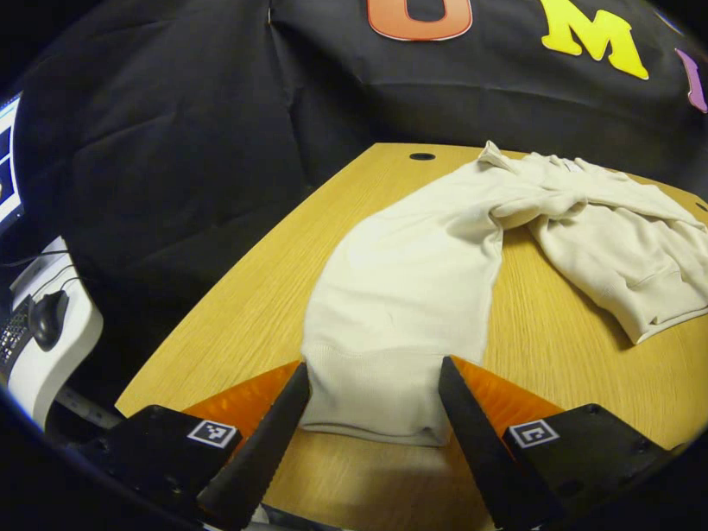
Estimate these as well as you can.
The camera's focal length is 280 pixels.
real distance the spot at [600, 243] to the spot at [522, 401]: 8.5 inches
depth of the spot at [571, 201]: 7.8 inches
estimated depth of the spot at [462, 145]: 23.4 inches
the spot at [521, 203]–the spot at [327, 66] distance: 26.2 inches
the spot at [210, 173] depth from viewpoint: 22.3 inches
